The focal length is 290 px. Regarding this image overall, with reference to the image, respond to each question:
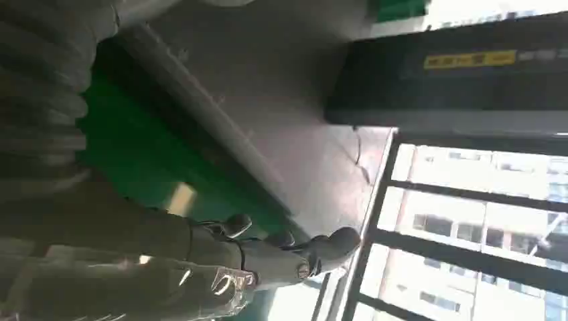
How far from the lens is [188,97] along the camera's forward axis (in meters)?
0.221

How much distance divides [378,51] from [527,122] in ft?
0.660

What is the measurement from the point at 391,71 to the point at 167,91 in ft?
0.950

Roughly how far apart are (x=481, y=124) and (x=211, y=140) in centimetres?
28.2

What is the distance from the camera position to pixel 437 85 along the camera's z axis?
338mm

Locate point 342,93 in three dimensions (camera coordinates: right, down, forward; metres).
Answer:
(0.080, -0.095, 0.401)

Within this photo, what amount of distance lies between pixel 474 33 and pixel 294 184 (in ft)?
0.950

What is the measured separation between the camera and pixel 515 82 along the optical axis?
0.977 ft

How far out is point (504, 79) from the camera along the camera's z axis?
0.304 meters

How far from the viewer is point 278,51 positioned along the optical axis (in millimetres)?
302

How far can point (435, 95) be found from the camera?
0.333 metres

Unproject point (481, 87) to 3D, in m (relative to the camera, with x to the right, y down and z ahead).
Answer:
(0.214, -0.081, 0.312)

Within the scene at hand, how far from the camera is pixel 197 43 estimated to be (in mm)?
217

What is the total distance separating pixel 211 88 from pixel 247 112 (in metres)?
0.049

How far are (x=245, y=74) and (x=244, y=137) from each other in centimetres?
5.8

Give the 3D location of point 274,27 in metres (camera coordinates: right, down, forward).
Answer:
(-0.009, -0.136, 0.290)

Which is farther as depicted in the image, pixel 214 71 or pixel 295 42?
pixel 295 42

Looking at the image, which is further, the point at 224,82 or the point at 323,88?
the point at 323,88

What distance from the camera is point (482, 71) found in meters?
0.320

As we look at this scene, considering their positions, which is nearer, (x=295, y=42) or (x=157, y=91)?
(x=157, y=91)

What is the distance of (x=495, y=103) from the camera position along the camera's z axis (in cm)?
29.7
